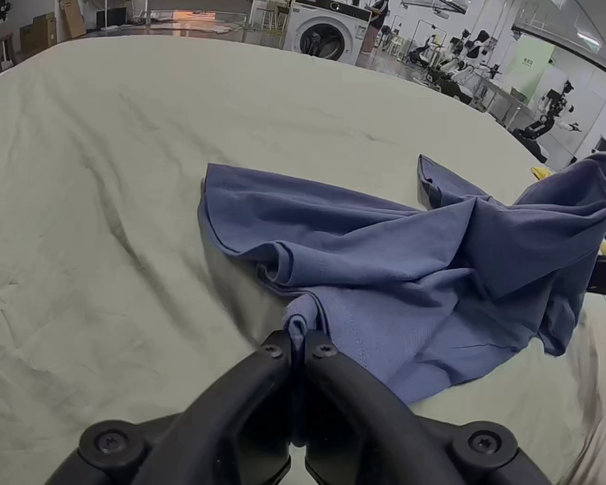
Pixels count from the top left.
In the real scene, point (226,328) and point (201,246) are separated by 7.0 cm, point to point.
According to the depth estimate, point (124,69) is 37.9 cm from the camera.
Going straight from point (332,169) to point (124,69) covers 48.0 cm.
